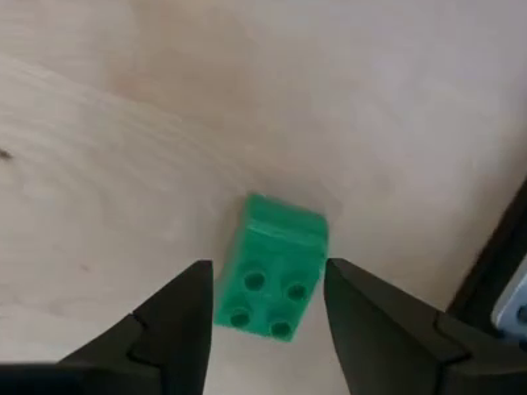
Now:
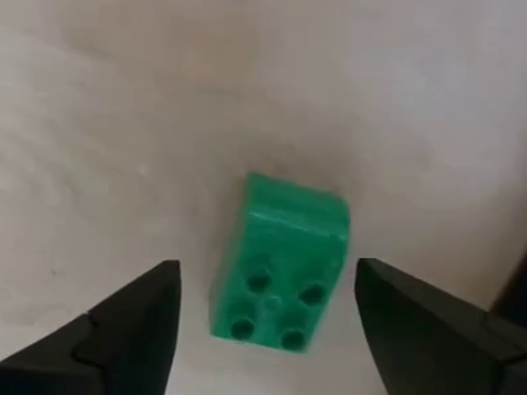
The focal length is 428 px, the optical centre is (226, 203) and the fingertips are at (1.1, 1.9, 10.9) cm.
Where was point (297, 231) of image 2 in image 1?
[286, 242]
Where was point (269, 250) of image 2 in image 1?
[263, 257]
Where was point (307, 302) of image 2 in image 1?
[293, 298]
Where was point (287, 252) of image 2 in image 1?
[278, 258]
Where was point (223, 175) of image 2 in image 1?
[227, 194]
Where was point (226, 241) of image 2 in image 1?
[227, 247]
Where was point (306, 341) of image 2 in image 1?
[291, 331]
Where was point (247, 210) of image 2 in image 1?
[246, 224]
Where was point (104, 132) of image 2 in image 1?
[136, 158]
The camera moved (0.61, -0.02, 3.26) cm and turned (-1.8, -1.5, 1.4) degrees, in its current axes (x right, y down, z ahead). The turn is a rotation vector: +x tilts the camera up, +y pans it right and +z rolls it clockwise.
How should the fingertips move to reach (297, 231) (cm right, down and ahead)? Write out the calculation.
In image 1: (286, 242)
Lens distortion: small
Corrected for the turn = (286, 242) rotated by (1.8, 1.5, -1.4) degrees = (298, 227)
Parallax in y = 227 - 231 = -4 px, too small to triangulate
Estimated depth ≈ 11.4 cm
Right of the camera = (x - centre x) * depth / focal length = (297 - 226) * 11.4 / 428 = 1.9 cm
Down from the camera = (y - centre y) * depth / focal length = (231 - 203) * 11.4 / 428 = 0.7 cm
Offset = (right, down, depth) - fingertips = (1.9, 0.7, 11.4) - (1.1, 1.9, 10.9) = (0.8, -1.2, 0.5) cm
Would the fingertips close on that exact spot? maybe
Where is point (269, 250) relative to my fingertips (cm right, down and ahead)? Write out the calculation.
In image 1: (263, 257)
Lens distortion: small
Corrected for the turn = (263, 257) rotated by (1.8, 1.5, -1.4) degrees = (275, 242)
Parallax in y = 242 - 250 = -8 px, too small to triangulate
Estimated depth ≈ 11.5 cm
Right of the camera = (x - centre x) * depth / focal length = (269 - 226) * 11.5 / 428 = 1.2 cm
Down from the camera = (y - centre y) * depth / focal length = (250 - 203) * 11.5 / 428 = 1.3 cm
Offset = (right, down, depth) - fingertips = (1.2, 1.3, 11.5) - (1.1, 1.9, 10.9) = (0.1, -0.6, 0.6) cm
Would the fingertips close on that exact spot? maybe
